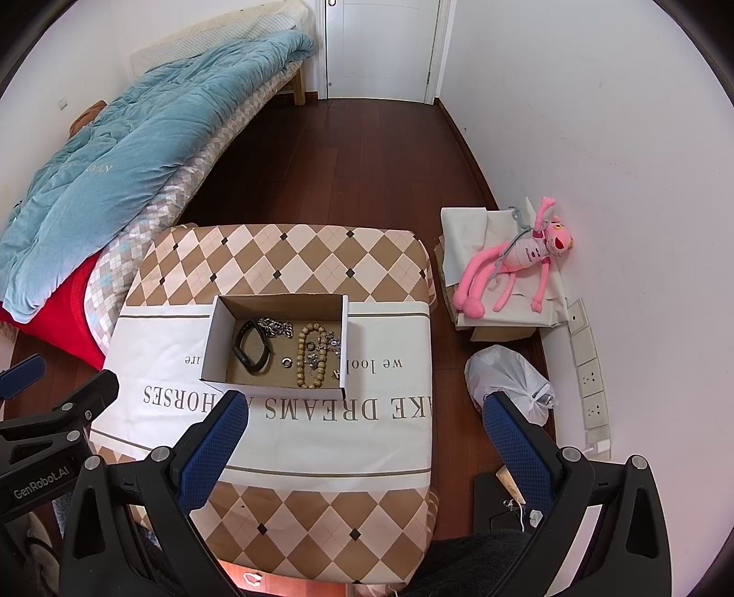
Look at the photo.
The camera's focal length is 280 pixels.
Estimate the camera's range to the open cardboard box at 211,342. Answer in a sentence. Answer: The picture puts the open cardboard box at 211,342 at a depth of 327 millimetres.
What is the distance between the camera and the white plastic bag at 509,381? Answer in a sentence. Answer: The picture puts the white plastic bag at 509,381 at a depth of 675 millimetres.
What's the camera's distance to the cloth-covered table at 390,331? Answer in a sentence. Answer: Relative to the camera, the cloth-covered table at 390,331 sits at a depth of 413 millimetres.
Find the distance between the pink plush toy at 514,264 and the camera. Answer in a sentence. Answer: The distance from the camera to the pink plush toy at 514,264 comes out to 755 millimetres.
Answer this for the image: the point at 556,161 closer to the camera than the point at 281,128? True or false? Answer: true
Is the point at 334,137 nearer than 800 millimetres to the camera or not? True or false? Answer: false
Which is the far one, the point at 135,328 or the point at 258,177? Answer in a sentence. Answer: Depth comparison of the point at 135,328 and the point at 258,177: the farther is the point at 258,177.
The point at 404,184 nearer to the lens than the point at 435,349? True or false? Answer: false
